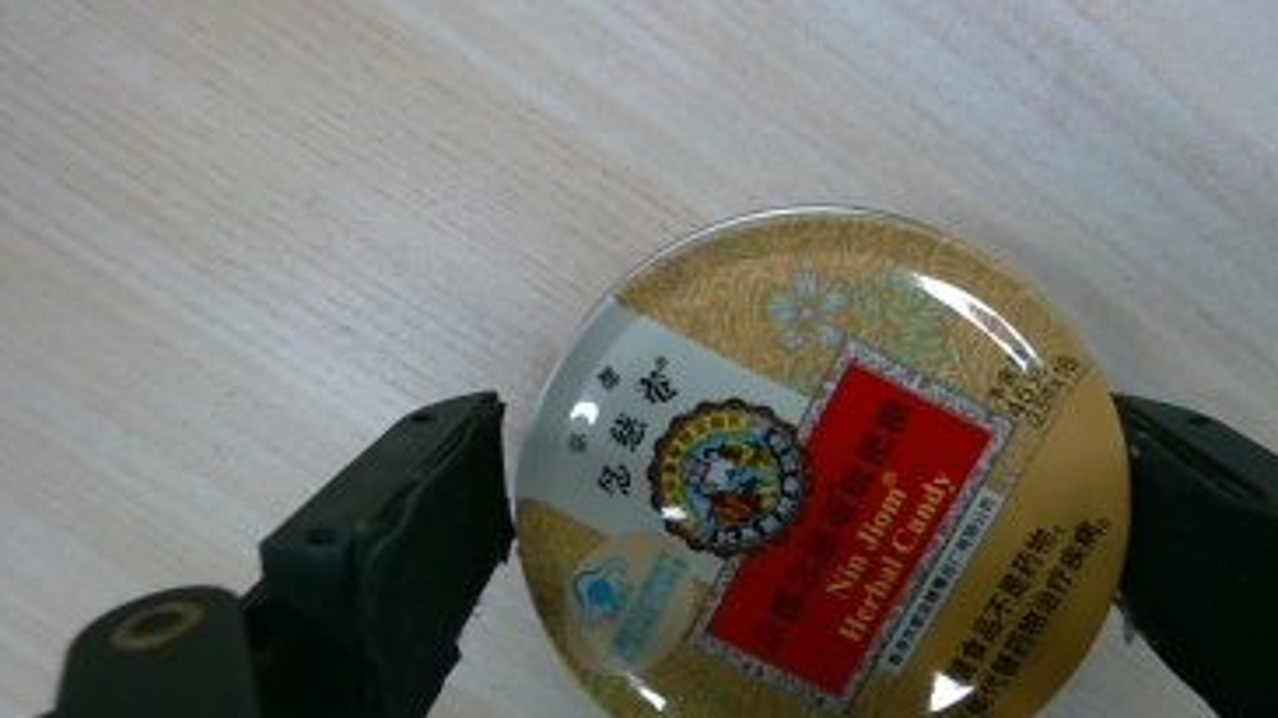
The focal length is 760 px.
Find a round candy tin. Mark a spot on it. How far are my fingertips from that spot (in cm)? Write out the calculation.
Where the fingertips would meet: pixel (787, 428), depth ~ 11.2 cm
Round candy tin: pixel (824, 485), depth ~ 7.3 cm
Forward = object depth - fingertip depth = 7.3 - 11.2 = -3.9 cm
Right of the fingertips ~ 0.0 cm
Down from the fingertips ~ 0.3 cm
Straight-line distance = sqrt(forward**2 + right**2 + down**2) = sqrt((-3.9)**2 + 0.0**2 + 0.3**2) = 3.9 cm
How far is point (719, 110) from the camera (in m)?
0.102
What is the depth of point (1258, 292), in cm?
10.3
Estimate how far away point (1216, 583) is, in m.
0.069
